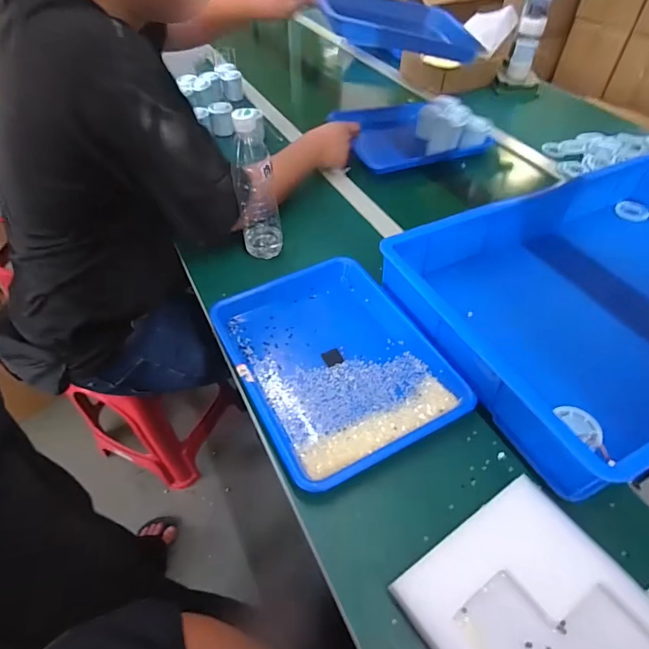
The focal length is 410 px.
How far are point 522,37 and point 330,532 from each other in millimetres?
1324

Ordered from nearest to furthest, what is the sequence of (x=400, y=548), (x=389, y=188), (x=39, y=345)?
(x=400, y=548)
(x=39, y=345)
(x=389, y=188)

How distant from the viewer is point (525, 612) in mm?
349

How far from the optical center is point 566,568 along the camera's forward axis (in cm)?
36.7

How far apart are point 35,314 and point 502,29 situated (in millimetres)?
1298

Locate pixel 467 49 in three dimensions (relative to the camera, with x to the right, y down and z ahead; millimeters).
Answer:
(314, -595, 952)

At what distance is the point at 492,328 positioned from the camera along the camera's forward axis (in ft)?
2.16

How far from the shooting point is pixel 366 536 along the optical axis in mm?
413

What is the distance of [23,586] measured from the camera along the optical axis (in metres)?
0.49

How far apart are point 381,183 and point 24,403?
1322 millimetres

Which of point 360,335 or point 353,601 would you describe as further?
point 360,335

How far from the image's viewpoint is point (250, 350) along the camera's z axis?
58.9 centimetres

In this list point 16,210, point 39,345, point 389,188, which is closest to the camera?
point 16,210

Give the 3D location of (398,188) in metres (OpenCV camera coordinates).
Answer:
(0.196, -0.350, 1.109)

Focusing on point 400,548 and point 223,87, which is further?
point 223,87

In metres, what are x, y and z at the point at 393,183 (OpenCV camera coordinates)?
(0.178, -0.358, 1.098)

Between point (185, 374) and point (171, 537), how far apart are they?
53.7 centimetres

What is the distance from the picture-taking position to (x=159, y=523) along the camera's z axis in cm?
105.2

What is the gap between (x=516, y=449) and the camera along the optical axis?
18.44 inches

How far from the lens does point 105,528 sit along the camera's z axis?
761mm

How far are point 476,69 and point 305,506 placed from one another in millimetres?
1254

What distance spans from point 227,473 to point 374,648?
2.931ft

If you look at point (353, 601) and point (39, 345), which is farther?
point (39, 345)
